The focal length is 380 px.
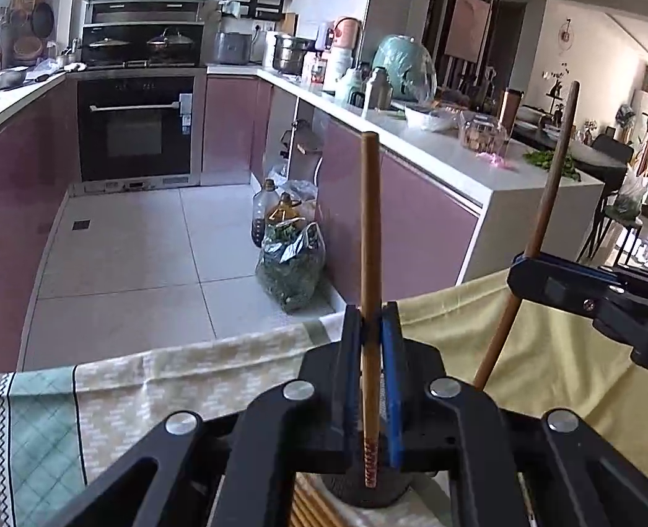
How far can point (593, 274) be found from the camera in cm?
15.2

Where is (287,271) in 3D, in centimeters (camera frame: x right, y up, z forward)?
(-14.0, -3.1, 147.3)

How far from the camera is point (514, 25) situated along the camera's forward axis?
133.91 inches

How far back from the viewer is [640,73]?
177.75 inches

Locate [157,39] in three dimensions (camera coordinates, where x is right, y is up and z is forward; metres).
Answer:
(-1.089, 1.334, 1.910)

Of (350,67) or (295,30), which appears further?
(295,30)

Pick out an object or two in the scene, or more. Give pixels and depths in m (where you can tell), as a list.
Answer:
- oven (135, 126): 2.015 m
- light wooden chopstick (370, 261)
- patterned tablecloth (43, 423)
- counter (446, 150): 0.947 m
- dark round holder (366, 494): 0.263 m
- floor (226, 262): 1.785 m

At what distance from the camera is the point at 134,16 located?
1.944 m

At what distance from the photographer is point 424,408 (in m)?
0.080

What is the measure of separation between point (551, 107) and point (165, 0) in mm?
4406

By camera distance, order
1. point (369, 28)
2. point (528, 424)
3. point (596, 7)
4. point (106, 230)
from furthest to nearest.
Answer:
point (596, 7) > point (106, 230) > point (369, 28) > point (528, 424)

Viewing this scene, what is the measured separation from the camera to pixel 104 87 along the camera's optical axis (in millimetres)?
1783

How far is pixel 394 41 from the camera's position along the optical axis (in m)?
1.521

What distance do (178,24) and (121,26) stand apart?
0.403 meters

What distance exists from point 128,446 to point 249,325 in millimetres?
1192

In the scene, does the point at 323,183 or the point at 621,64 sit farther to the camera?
the point at 621,64

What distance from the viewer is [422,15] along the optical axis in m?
2.862

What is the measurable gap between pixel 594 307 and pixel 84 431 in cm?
40.0
